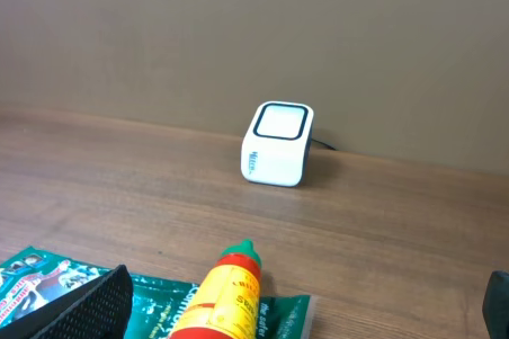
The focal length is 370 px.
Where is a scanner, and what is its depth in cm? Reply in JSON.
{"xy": [278, 145], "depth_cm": 50.7}
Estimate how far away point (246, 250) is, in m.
0.329
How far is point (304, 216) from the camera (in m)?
0.460
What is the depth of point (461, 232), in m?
0.447
